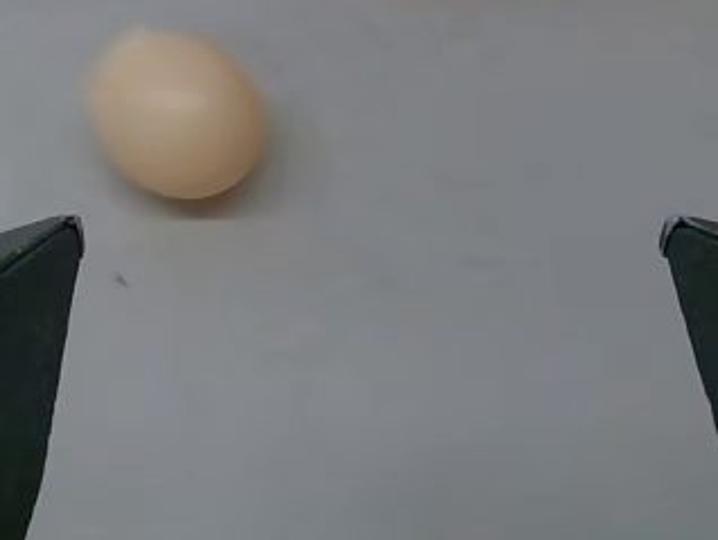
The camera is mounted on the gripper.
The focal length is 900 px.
**Can you tell how far the loose egg near [172, 116] is from the camera in cm?**
20.5 centimetres

**So which is further, pixel [41, 428] or pixel [263, 195]?**
pixel [263, 195]

**Identify whichever of pixel [314, 297] and pixel [398, 123] lies farther from the camera.**
pixel [398, 123]

**What's the distance from my viewpoint to pixel [387, 297] in cm?**
20.8 centimetres

**What depth does the camera see pixel [434, 233] at in cm?**
22.0 centimetres

